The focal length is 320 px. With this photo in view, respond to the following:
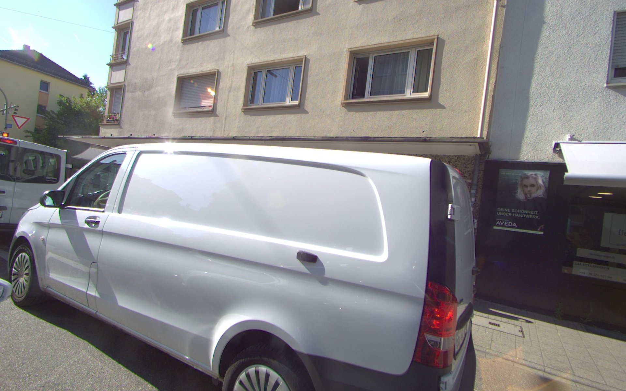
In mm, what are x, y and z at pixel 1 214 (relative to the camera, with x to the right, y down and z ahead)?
(-5555, 179, 5711)

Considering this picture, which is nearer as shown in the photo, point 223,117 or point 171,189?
point 171,189

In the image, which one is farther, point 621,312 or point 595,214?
point 595,214

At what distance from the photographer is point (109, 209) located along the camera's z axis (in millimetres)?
2858

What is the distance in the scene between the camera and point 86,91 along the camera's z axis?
137ft

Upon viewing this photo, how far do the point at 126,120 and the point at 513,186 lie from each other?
1484cm

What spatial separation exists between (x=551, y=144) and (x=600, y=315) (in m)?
3.10

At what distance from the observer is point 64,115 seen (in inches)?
1347

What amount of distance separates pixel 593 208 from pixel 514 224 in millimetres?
9367

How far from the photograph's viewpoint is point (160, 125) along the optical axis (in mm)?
12872

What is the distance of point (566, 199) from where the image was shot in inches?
237

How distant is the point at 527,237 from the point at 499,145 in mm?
1875

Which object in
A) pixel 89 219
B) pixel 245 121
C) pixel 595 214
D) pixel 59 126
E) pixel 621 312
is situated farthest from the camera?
pixel 59 126

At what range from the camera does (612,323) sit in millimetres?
5530

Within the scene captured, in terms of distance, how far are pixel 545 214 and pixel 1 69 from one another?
4996cm

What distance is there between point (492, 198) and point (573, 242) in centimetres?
369

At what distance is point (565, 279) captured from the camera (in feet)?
19.5

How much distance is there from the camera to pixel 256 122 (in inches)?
404

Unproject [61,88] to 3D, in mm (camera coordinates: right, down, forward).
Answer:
(-31056, -13691, 39455)

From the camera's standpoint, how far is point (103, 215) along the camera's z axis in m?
2.86

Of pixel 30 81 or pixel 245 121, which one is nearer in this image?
pixel 245 121

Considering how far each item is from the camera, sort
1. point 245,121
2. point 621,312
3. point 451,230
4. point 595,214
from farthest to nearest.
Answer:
point 595,214 → point 245,121 → point 621,312 → point 451,230

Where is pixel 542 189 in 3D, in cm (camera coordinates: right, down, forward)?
(443, -27, 625)
